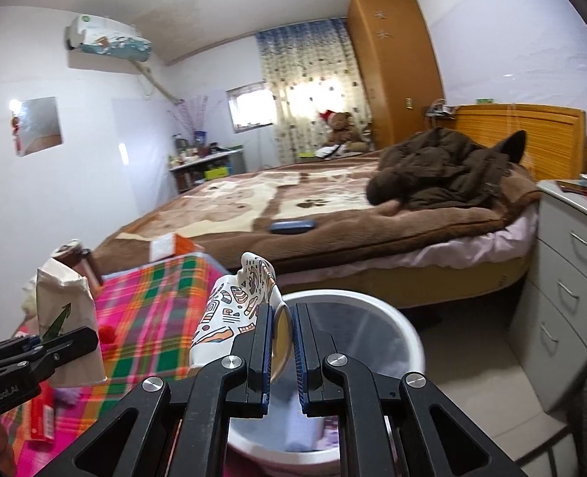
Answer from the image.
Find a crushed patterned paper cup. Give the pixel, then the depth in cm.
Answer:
(238, 305), 14.6 cm
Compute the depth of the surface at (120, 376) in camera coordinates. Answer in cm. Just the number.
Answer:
23.7
